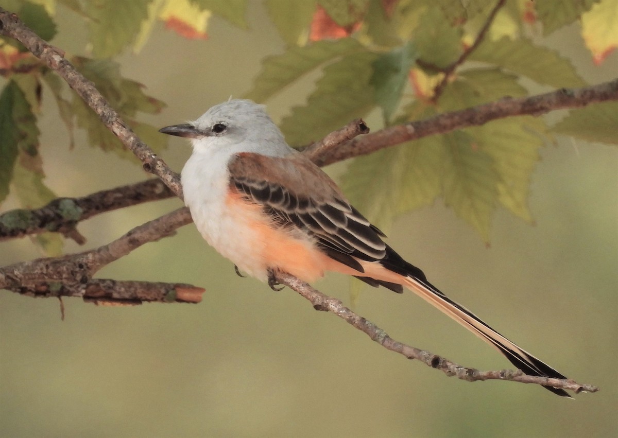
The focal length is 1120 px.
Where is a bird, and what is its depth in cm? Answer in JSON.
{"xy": [298, 216], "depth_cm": 57.7}
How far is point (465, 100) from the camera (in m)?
0.59
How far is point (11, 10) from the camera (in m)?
0.55
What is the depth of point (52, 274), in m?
0.55
